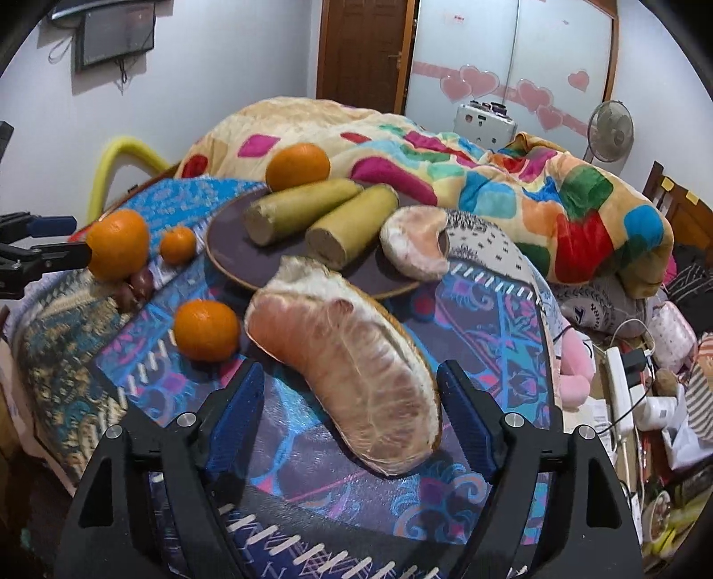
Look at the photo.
How far into the scene is the large pomelo segment seen at 351,369, counting from the camera? A rough figure will do. 11 centimeters
the large pomelo segment seen at 351,369 how wide
A rough figure will do. 5 centimeters
Taking depth into account, what's the distance between the large pomelo segment seen at 351,369 and the dark round plate seen at 232,258? A rough figure will do. 12 centimeters
What's the range from the camera to the dark round plate seen at 232,258? A rough figure will do. 18 centimeters
